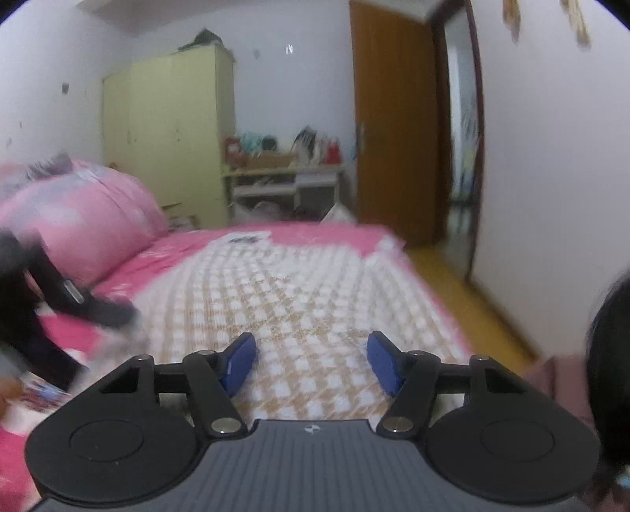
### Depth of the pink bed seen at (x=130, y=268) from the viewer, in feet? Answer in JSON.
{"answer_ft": 2.7}

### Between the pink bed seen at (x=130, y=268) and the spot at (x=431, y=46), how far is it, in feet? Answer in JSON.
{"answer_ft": 8.2}

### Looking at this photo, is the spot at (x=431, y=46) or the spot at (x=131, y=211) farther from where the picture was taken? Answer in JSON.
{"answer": "spot at (x=431, y=46)"}

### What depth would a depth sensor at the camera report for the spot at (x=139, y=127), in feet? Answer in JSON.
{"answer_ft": 5.6}

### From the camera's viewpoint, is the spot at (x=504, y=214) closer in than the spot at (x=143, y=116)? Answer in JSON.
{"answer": true}

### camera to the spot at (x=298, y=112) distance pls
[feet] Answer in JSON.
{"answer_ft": 6.6}

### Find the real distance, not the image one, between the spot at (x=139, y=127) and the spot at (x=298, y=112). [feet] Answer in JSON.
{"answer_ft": 4.0}

